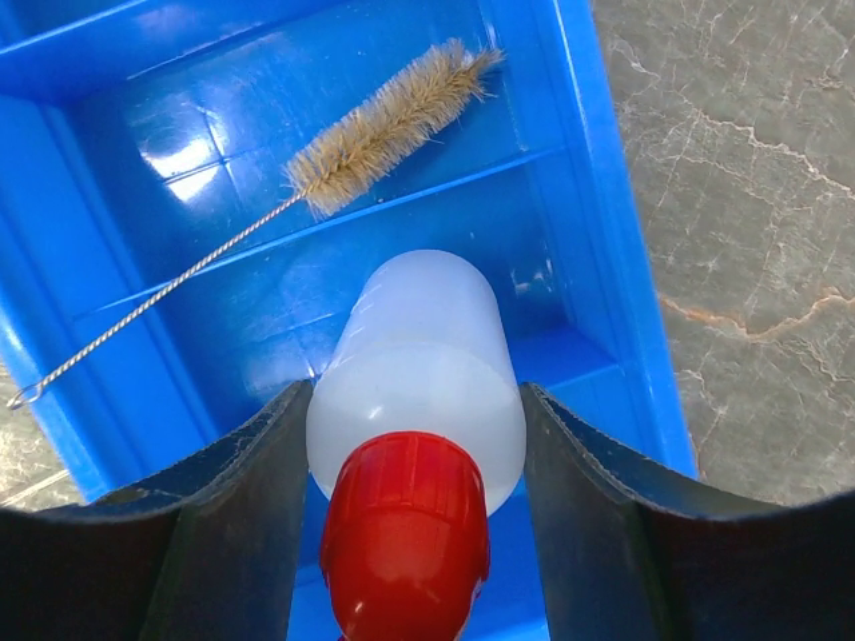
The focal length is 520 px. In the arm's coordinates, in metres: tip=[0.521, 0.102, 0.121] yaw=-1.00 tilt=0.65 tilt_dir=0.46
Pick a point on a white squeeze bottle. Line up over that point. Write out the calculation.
White squeeze bottle: pixel (417, 421)
Where the gripper would land: (418, 394)
Gap right in the picture ~ -0.003 m
Gap up in the picture ~ 0.007 m, after correcting for the viewing angle (in raw pixels, the point is below the landing spot)
Picture right, in the arm's axes = (cos(yaw), sin(yaw)) = (cos(-1.00), sin(-1.00)) = (0.540, -0.841)
Picture up, in the arm's axes = (-sin(yaw), cos(yaw)) = (0.841, 0.540)
Move = gap right * picture right + gap up * picture up = -0.003 * (0.540, -0.841) + 0.007 * (0.841, 0.540) = (0.004, 0.006) m
New position = tip + move = (0.521, 0.102) + (0.004, 0.006) = (0.525, 0.108) m
Length of the move = sqrt(0.004**2 + 0.006**2) = 0.007 m
Lined up before moving (within 0.02 m)? 0.007 < 0.02, so yes
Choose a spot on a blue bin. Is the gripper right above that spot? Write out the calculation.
Blue bin: pixel (155, 116)
Where the gripper would land: (418, 394)
Gap right in the picture ~ -0.102 m
Gap up in the picture ~ 0.091 m
Picture right, in the arm's axes = (cos(yaw), sin(yaw)) = (cos(-1.00), sin(-1.00)) = (0.540, -0.841)
Picture up, in the arm's axes = (-sin(yaw), cos(yaw)) = (0.841, 0.540)
Move = gap right * picture right + gap up * picture up = -0.102 * (0.540, -0.841) + 0.091 * (0.841, 0.540) = (0.021, 0.135) m
New position = tip + move = (0.521, 0.102) + (0.021, 0.135) = (0.542, 0.237) m
Length of the move = sqrt(0.021**2 + 0.135**2) = 0.137 m
Lined up (within 0.02 m)? 0.137 >= 0.02, so no
